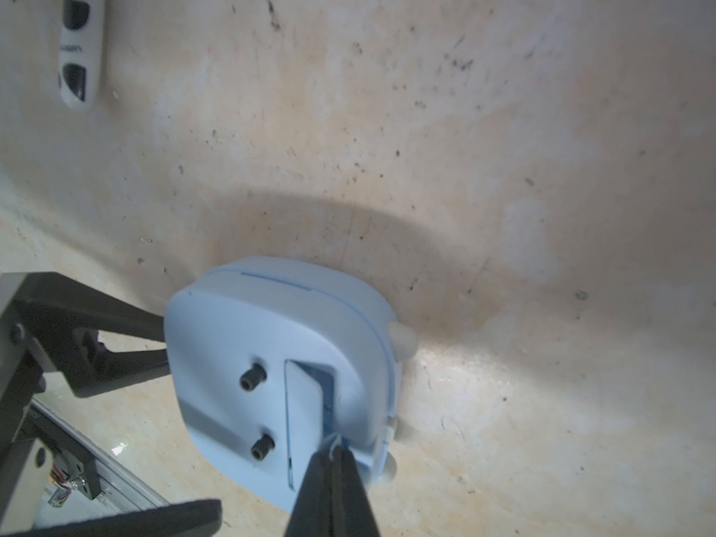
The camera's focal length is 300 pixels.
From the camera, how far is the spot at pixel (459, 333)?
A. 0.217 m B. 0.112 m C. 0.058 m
B. 0.112 m

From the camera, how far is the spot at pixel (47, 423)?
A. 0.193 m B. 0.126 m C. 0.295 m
C. 0.295 m

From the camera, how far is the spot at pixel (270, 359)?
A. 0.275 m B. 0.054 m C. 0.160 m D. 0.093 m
D. 0.093 m

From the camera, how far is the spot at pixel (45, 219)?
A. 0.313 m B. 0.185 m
B. 0.185 m

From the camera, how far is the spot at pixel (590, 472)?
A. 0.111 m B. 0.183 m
A. 0.111 m

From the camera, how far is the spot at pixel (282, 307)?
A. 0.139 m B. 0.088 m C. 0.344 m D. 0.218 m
B. 0.088 m

